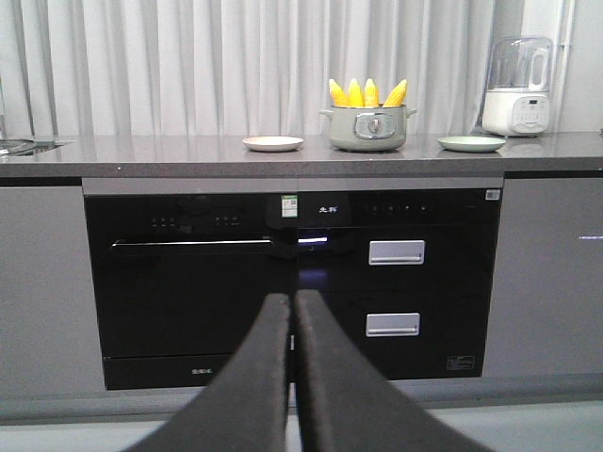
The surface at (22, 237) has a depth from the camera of 128 centimeters.
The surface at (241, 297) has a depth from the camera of 137 centimeters.
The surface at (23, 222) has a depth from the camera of 127 centimeters.
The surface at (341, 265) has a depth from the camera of 137 centimeters.
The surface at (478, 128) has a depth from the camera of 188 centimeters.
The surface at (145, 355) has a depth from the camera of 141 centimeters.
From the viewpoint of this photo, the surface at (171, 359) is 142 centimeters away.
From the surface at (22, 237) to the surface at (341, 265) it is 89 centimeters.
